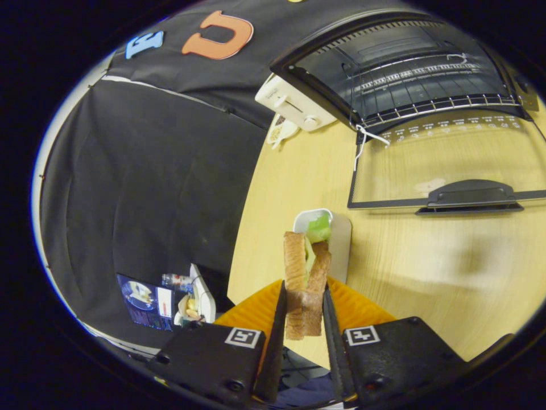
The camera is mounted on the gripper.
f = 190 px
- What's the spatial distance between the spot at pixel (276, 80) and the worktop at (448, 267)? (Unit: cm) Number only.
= 38.3
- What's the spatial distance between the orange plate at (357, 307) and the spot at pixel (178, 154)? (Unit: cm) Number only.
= 94.7
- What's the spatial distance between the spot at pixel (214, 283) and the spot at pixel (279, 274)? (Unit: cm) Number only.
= 79.0
